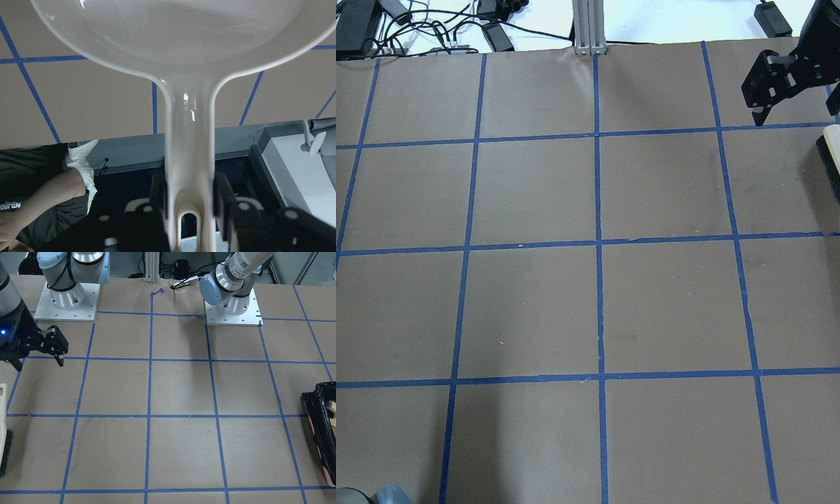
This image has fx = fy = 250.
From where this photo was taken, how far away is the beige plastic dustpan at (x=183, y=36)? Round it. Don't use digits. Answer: Twenty centimetres
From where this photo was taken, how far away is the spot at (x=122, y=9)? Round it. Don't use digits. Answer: Twenty centimetres
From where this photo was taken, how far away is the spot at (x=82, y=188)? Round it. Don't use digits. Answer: One hundred two centimetres
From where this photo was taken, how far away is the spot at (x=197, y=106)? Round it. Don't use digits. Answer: Fifteen centimetres
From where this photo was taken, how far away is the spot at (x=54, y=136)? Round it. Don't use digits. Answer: Fifty-seven centimetres
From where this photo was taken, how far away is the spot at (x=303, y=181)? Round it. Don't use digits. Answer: One hundred seventy-two centimetres
